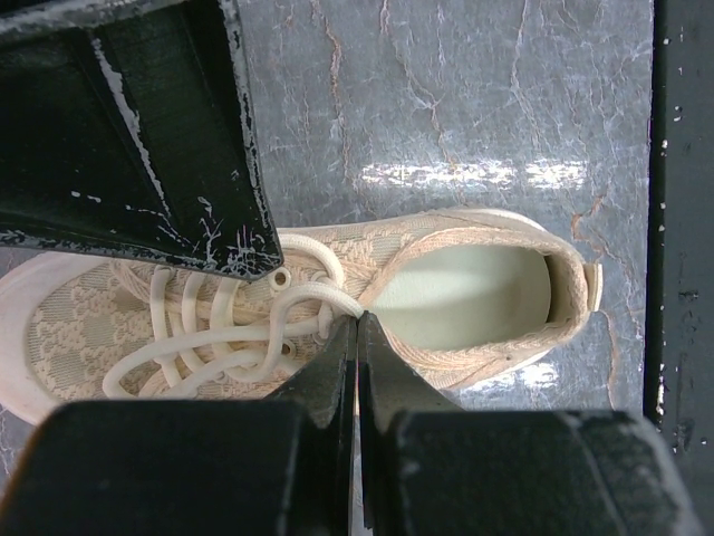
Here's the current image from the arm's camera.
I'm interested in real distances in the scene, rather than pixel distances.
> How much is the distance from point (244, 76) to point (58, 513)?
Roughly 7.9 cm in a straight line.
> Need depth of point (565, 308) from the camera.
Around 15.1 cm.
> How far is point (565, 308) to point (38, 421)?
Straight line: 20.4 cm.
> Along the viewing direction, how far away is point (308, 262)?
Point (308, 262) sits about 15.4 cm away.
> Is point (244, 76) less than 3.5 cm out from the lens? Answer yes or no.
No
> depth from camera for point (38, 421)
I'd say 17.0 cm.
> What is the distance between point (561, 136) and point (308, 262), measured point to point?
My estimate is 15.7 cm.
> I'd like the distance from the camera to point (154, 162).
The camera is 9.2 cm from point (154, 162).
